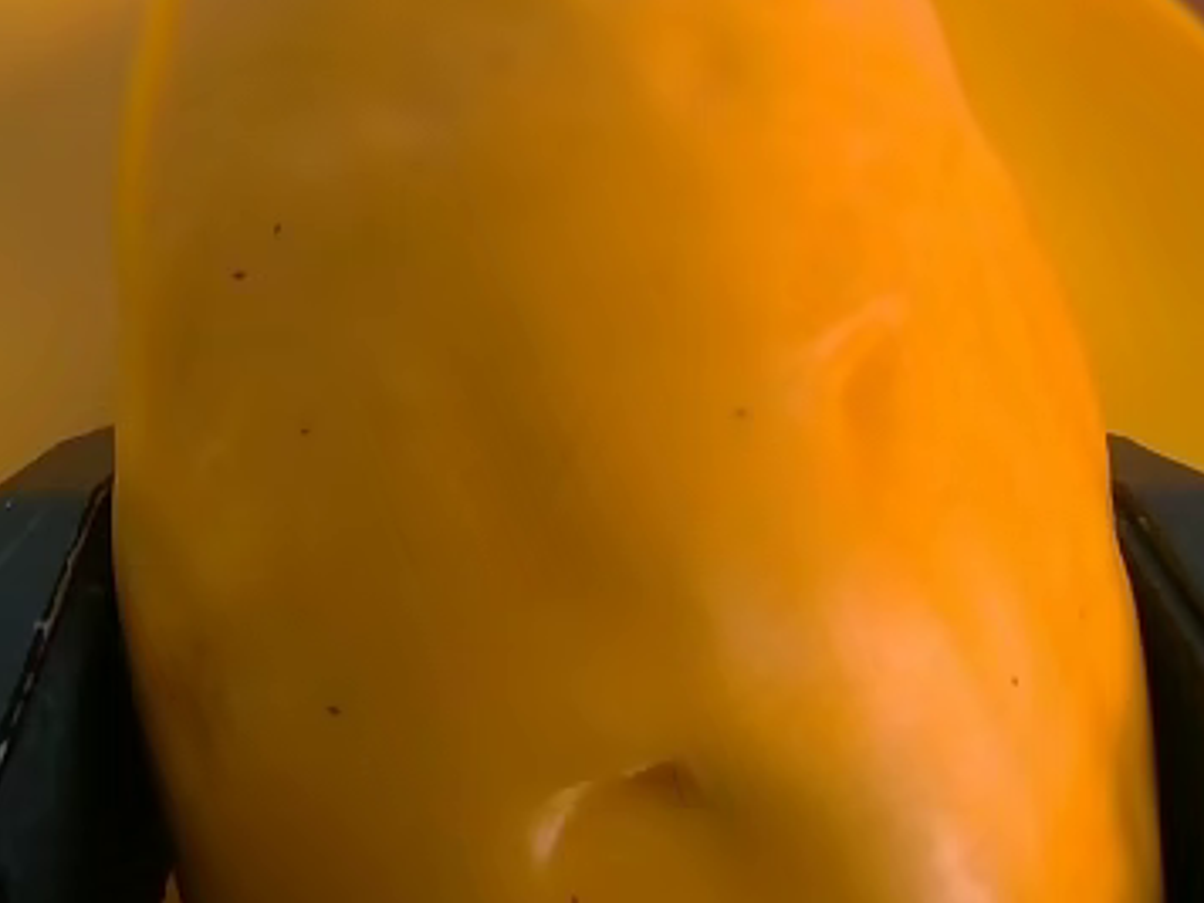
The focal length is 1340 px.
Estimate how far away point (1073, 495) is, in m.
0.07
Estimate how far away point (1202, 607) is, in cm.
6.9
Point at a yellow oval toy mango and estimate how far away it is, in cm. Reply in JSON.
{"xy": [634, 610], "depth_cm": 5.8}
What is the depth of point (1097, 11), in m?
0.14
